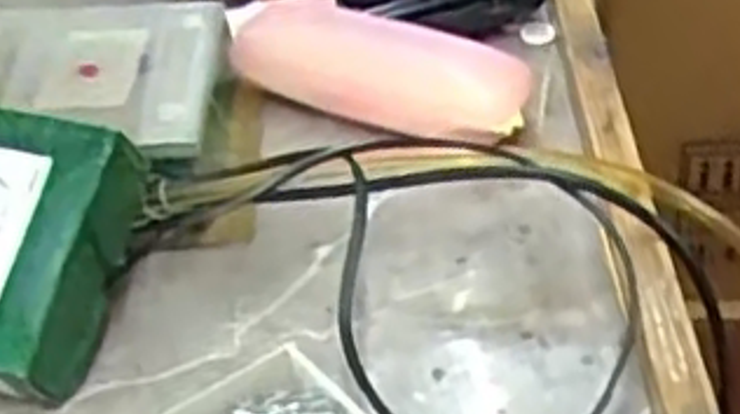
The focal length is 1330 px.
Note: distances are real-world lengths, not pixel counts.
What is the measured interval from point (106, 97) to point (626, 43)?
369 millimetres

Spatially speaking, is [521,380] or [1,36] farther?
[1,36]

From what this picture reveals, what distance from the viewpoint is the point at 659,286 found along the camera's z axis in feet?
1.69

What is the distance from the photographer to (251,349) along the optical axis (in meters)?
0.55

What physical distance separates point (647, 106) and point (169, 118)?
391mm

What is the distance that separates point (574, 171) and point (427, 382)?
0.11 m

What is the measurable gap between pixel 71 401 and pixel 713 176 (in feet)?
1.77

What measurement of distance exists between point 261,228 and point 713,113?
0.40 m

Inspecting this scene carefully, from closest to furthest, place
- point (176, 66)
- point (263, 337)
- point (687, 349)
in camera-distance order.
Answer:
point (687, 349)
point (263, 337)
point (176, 66)

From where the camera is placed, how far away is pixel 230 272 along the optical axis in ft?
1.93

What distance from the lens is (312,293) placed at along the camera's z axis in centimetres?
57.0

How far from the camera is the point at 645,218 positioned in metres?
0.54

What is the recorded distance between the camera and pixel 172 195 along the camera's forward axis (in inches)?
22.38

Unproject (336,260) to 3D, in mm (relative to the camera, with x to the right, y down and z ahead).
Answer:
(-15, 24, 584)

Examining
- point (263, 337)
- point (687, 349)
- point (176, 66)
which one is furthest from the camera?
point (176, 66)

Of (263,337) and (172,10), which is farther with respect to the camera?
(172,10)

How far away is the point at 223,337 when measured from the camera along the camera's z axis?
0.55 metres

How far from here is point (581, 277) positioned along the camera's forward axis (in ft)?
1.88

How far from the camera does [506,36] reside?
695 mm

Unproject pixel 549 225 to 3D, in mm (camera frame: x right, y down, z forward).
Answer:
(80, 8, 590)

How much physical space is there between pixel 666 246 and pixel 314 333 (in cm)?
14.9

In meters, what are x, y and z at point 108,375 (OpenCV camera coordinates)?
(-0.105, 0.068, 0.540)

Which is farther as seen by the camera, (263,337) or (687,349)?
(263,337)
